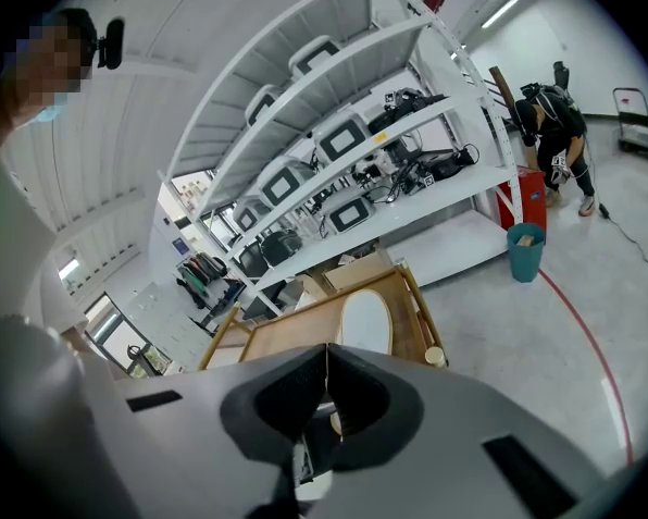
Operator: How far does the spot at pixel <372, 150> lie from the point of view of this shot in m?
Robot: 0.670 m
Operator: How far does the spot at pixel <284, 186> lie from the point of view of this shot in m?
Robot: 0.942 m
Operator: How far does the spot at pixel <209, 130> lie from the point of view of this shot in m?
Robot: 0.911 m
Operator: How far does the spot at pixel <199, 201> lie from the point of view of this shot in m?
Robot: 1.056 m
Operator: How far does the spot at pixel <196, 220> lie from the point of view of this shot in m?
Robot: 1.121 m
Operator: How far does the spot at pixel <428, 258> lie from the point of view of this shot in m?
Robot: 1.084 m
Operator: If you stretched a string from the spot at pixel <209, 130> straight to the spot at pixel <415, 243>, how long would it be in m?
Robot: 1.874 m
